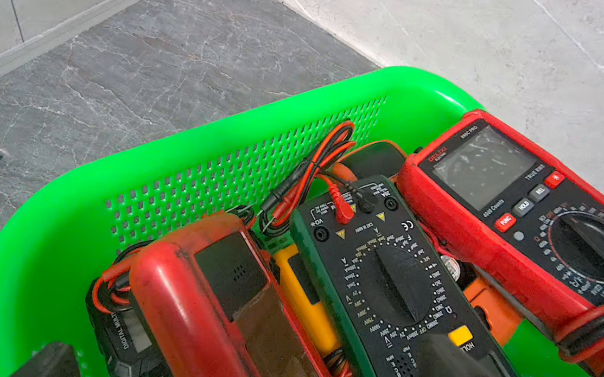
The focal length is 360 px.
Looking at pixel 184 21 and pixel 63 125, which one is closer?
pixel 63 125

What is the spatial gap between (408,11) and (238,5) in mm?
218

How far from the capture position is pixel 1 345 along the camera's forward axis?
0.450ft

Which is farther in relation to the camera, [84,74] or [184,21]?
[184,21]

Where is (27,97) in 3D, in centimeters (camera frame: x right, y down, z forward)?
(-24.8, -7.7, 29.1)

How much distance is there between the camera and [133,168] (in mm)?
194

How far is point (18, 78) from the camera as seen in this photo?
0.969ft

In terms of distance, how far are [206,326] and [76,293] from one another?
10.1 cm

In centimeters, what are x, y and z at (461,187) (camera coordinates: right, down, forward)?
(10.5, -0.2, 26.7)

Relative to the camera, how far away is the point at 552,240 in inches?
9.98

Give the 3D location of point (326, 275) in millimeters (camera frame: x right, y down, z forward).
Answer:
(13, 48, 231)

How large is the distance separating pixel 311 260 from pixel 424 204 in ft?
0.307

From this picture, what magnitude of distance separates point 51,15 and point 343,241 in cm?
41.7

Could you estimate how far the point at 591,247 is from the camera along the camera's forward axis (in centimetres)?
24.7

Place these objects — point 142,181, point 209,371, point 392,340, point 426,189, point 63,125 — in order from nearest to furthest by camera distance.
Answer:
point 209,371 → point 142,181 → point 392,340 → point 426,189 → point 63,125

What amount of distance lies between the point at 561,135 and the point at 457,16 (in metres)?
0.189

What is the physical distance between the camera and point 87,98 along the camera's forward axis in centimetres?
31.3

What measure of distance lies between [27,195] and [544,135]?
0.569 metres

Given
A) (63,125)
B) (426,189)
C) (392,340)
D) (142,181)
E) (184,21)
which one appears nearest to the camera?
(142,181)

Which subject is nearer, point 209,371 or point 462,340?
point 209,371

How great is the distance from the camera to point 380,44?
511 mm

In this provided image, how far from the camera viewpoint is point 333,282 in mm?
229

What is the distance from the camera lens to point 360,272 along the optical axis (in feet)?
0.776
